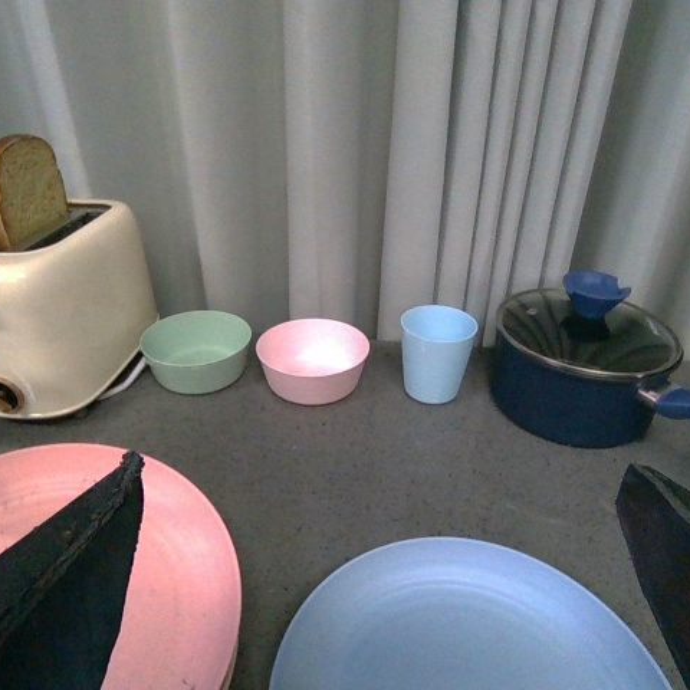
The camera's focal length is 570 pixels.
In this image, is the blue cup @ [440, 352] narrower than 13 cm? yes
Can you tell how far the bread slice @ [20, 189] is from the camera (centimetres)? 53.0 cm
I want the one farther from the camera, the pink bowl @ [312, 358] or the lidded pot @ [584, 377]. the pink bowl
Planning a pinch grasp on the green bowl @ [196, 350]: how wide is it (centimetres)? 10.9 cm
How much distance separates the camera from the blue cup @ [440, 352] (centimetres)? 53.6 cm
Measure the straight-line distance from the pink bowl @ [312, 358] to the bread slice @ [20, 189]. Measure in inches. 13.0 in
